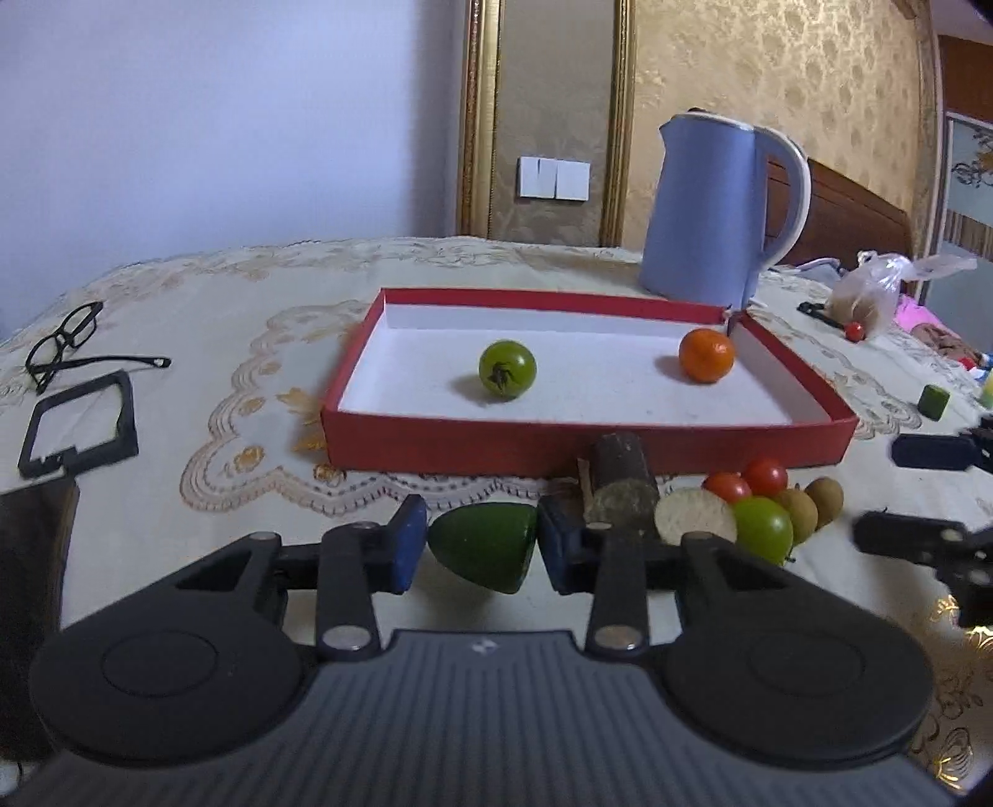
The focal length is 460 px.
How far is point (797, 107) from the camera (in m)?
1.086
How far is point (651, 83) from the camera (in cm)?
92.8
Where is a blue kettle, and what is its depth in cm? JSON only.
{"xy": [713, 210], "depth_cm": 44.3}
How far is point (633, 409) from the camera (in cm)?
28.2
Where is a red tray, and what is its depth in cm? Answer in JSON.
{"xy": [434, 434], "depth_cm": 20.5}
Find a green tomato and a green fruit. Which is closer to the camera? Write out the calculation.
Green tomato: pixel (506, 369), depth ≈ 26.4 cm
Green fruit: pixel (761, 528), depth ≈ 15.4 cm
Depths: 15.4 < 26.4
Closer: green fruit
